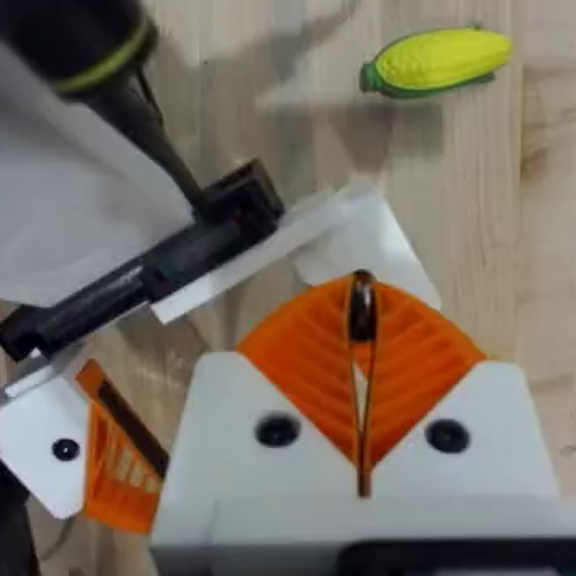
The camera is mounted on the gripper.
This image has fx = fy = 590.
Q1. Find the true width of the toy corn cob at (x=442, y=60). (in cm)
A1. 3.5 centimeters

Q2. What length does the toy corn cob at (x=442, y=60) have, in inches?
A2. 3.6 inches

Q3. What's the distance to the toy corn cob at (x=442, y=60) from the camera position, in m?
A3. 0.341 meters

